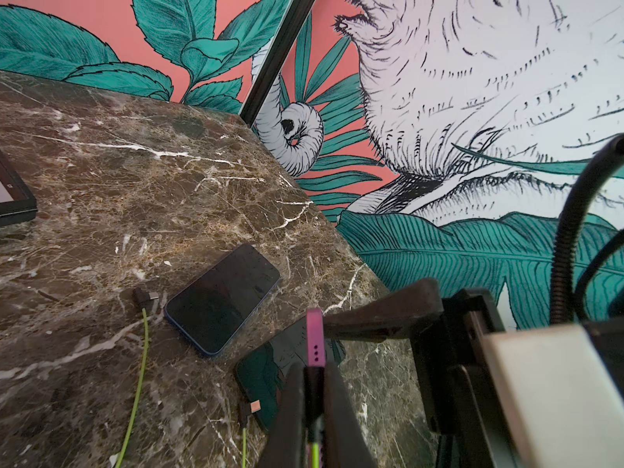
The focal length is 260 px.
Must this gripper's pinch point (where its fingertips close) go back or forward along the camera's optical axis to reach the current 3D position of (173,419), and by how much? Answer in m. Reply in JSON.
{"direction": "forward", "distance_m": 0.124}

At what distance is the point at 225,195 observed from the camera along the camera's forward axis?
43.7 cm

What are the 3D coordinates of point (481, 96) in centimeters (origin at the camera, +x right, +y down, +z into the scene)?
(30.2, -23.1, 46.0)

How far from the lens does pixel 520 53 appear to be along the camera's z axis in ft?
1.378

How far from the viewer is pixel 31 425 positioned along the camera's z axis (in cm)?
17.6

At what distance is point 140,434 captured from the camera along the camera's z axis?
0.667 feet

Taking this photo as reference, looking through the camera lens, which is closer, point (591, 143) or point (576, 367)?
point (576, 367)

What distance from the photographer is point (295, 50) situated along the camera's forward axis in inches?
25.37

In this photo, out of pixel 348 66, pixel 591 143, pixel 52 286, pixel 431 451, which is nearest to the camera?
pixel 52 286

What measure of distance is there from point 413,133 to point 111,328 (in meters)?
0.557

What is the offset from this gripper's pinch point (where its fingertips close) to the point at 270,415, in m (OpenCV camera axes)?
(-0.041, 0.117, 0.164)

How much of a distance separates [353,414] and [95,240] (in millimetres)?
310

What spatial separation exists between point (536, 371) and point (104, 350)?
282mm

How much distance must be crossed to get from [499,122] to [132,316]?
1.950 ft

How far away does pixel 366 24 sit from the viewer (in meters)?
0.543

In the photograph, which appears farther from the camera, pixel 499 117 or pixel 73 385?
pixel 499 117

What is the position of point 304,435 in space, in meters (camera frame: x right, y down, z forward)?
(-0.002, 0.049, 0.070)

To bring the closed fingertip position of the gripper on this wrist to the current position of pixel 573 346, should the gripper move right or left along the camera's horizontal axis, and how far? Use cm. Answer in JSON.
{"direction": "right", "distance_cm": 6.1}

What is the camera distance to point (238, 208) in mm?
437

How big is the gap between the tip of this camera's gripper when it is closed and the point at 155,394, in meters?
0.197

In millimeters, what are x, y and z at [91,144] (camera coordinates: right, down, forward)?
(-288, -110, 344)

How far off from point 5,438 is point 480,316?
0.293m

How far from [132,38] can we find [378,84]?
46.2cm

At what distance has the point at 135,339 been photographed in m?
0.239

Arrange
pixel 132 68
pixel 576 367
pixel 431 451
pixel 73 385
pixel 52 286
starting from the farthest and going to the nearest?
pixel 132 68
pixel 431 451
pixel 52 286
pixel 73 385
pixel 576 367

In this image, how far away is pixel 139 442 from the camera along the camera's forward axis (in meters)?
0.200

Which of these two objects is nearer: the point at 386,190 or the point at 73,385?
the point at 73,385
